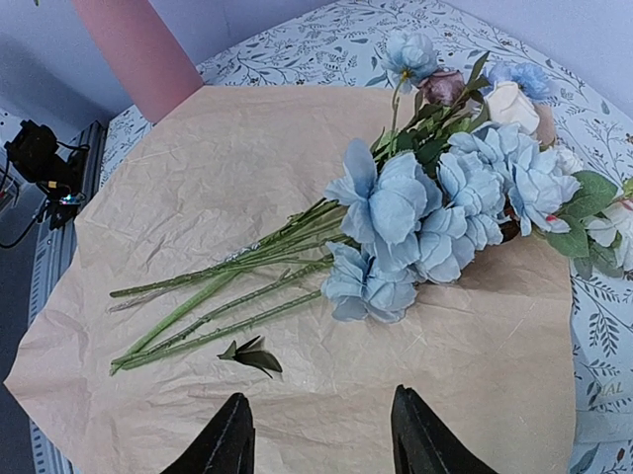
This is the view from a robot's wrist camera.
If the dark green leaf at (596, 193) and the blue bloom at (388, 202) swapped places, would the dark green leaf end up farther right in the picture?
no
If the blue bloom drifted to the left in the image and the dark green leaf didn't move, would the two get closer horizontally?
no
